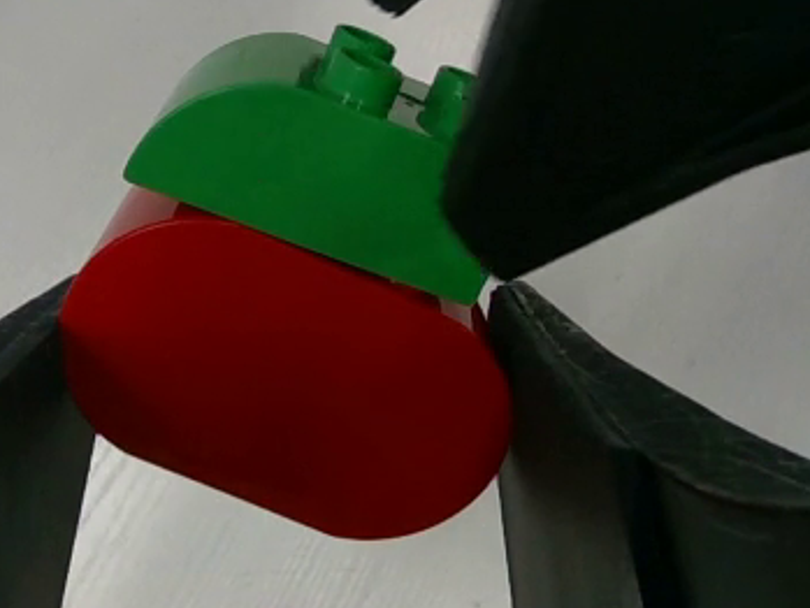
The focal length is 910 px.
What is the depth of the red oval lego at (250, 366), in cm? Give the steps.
Actual span ≈ 6.2 cm
Edges: (68, 300), (502, 458)
Apparent span = √((502 - 68)² + (458 - 300)²) = 462 px
Distance from the camera = focal length × actual span / apparent span = 910 × 6.2 / 462 = 12.2 cm
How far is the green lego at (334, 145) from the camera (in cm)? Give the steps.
Actual span ≈ 2.7 cm
Edges: (297, 245), (375, 36)
Apparent span = √((375 - 297)² + (245 - 36)²) = 223 px
Distance from the camera = focal length × actual span / apparent span = 910 × 2.7 / 223 = 11.0 cm
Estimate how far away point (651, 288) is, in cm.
33.7
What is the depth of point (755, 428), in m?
0.325
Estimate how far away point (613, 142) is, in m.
0.084
